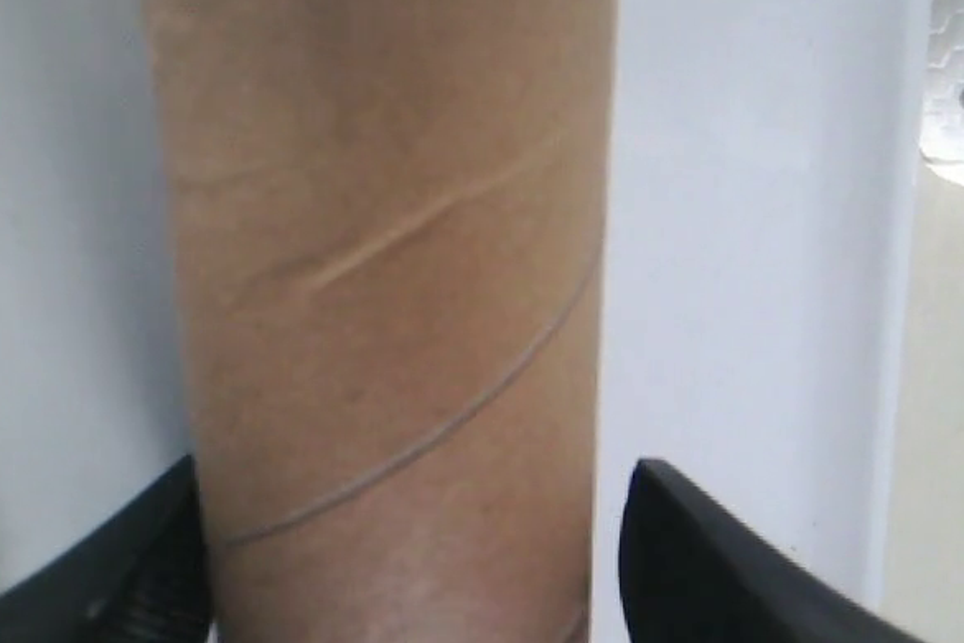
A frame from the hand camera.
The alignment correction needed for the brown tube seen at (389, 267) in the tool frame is 0.4cm left and 4.6cm up.
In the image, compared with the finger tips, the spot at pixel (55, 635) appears lower.
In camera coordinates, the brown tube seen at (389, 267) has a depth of 8.2cm.
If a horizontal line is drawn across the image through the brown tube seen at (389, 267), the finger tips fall below it.
